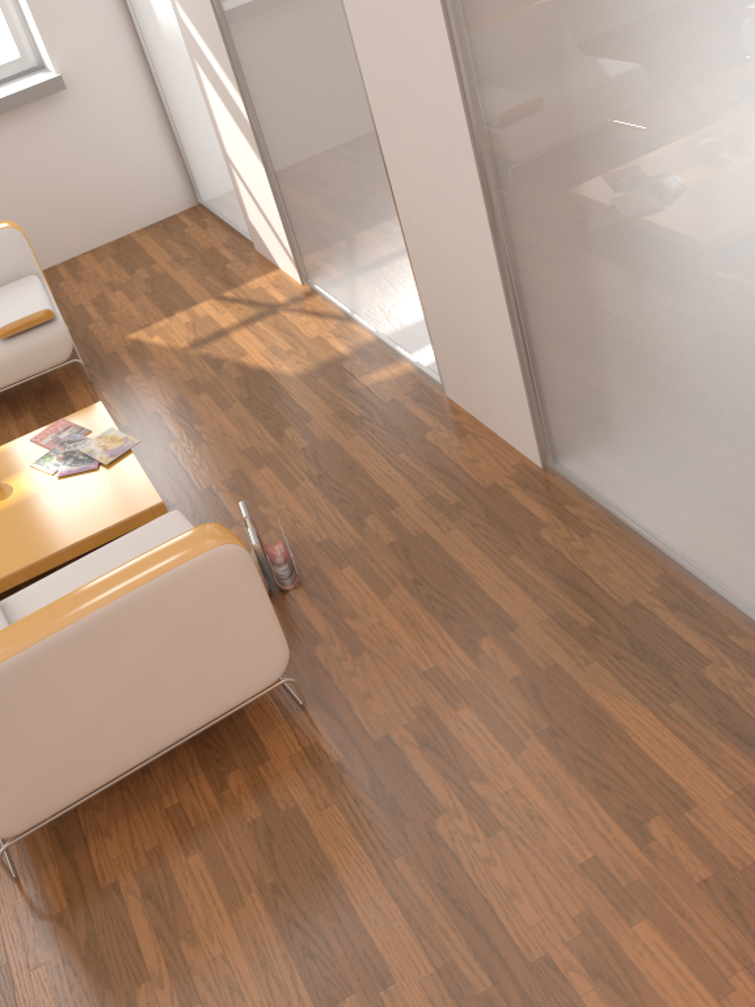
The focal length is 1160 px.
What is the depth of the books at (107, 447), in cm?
457.8
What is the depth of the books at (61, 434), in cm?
478.5
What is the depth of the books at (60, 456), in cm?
464.4
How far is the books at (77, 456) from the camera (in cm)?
457.5
